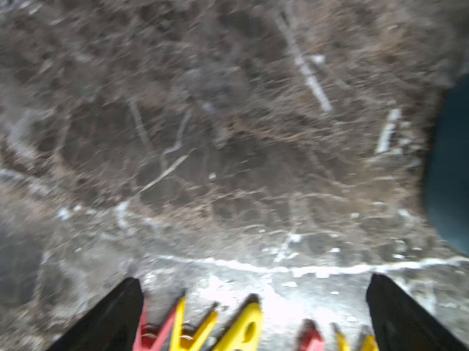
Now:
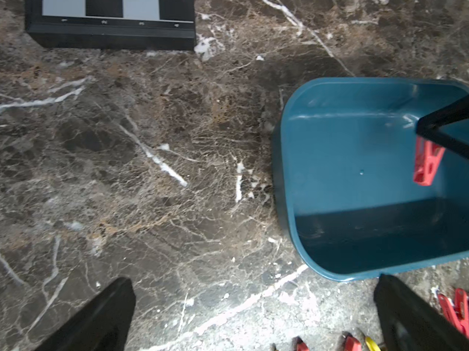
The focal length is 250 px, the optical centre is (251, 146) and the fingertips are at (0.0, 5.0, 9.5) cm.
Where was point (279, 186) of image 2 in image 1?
[454, 157]
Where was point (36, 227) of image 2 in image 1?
[172, 93]
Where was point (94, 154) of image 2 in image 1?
[244, 39]
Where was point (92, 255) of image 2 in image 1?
[215, 144]
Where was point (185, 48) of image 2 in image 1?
out of view
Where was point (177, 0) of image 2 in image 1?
out of view
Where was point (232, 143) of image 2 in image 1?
[394, 82]
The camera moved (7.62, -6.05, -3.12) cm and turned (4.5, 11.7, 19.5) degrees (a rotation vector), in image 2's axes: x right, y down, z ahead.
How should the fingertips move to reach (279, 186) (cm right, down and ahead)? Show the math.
Same point in image 1: (454, 157)
Lens distortion: small
Corrected for the turn = (454, 157) rotated by (-4.5, -11.7, -19.5) degrees = (377, 122)
Shift in x = 377 - 279 = 98 px
Pixels from centre = 377 - 251 = 126 px
Depth = (focal length * move right - pixels from centre * move ahead) / shift = (250 * 7.62 - 126 * (-3.12)) / 98 = (1905 - (-393.12)) / 98 = 2298.12 / 98 = 23.5 cm
Right of the camera = (x - centre x) * depth / focal length = (279 - 251) * 23.5 / 250 = 2.6 cm
Down from the camera = (y - centre y) * depth / focal length = (186 - 146) * 23.5 / 250 = 3.8 cm
Offset = (right, down, depth) - fingertips = (2.6, 3.8, 23.5) - (0.0, 5.0, 9.5) = (2.6, -1.2, 14.0) cm
Would closing now pinch that exact spot? no
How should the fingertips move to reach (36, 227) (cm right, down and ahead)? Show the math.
Same point in image 1: (172, 93)
Lens distortion: small, but non-square pixels can throw off triangulation
Estimated depth ≈ 21.4 cm
Right of the camera ≈ -18.5 cm
Down from the camera ≈ 6.6 cm
Offset = (right, down, depth) - fingertips = (-18.5, 6.6, 21.4) - (0.0, 5.0, 9.5) = (-18.5, 1.6, 11.9) cm
Would closing now pinch that exact spot? no
